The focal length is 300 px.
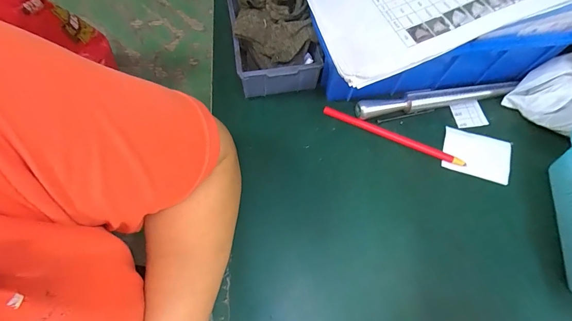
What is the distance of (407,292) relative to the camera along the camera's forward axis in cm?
30.6

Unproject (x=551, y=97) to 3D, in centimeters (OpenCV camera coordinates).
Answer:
(29.9, -7.1, 34.2)

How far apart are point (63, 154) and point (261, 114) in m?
0.25

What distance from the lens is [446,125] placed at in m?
0.37

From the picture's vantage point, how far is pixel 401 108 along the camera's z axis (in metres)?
0.37

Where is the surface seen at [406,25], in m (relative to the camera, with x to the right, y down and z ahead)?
(0.120, -0.134, 0.302)

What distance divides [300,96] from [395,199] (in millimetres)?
166

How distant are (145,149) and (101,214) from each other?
4.6 cm

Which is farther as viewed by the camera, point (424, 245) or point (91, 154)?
point (424, 245)

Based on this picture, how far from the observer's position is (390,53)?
0.29 metres

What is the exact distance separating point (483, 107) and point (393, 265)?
0.23 meters

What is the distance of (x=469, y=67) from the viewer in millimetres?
351

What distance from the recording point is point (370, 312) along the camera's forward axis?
0.982 ft

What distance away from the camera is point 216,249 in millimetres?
267

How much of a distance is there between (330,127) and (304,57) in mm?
88

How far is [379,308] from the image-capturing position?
30.1 cm

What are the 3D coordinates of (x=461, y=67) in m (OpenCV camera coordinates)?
(0.200, -0.107, 0.347)

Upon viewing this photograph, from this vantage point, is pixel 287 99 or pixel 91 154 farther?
pixel 287 99

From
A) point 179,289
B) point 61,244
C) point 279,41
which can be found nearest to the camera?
point 61,244

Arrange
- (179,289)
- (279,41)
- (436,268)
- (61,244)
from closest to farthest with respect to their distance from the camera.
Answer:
1. (61,244)
2. (179,289)
3. (436,268)
4. (279,41)

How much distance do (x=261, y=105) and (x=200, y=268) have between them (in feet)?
0.68

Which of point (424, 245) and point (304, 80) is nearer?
point (424, 245)

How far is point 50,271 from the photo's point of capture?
0.496 ft
